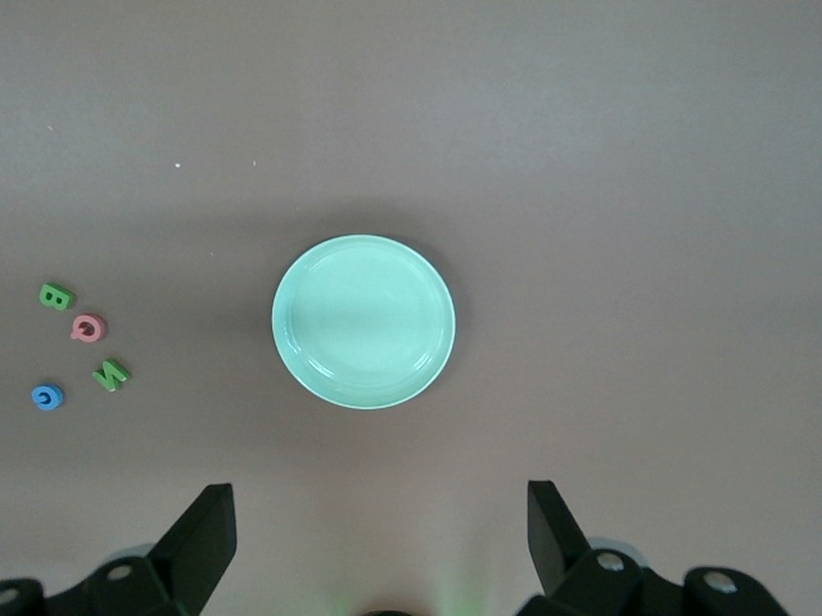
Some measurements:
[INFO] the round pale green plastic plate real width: 20 centimeters
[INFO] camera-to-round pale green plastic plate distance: 56 centimeters
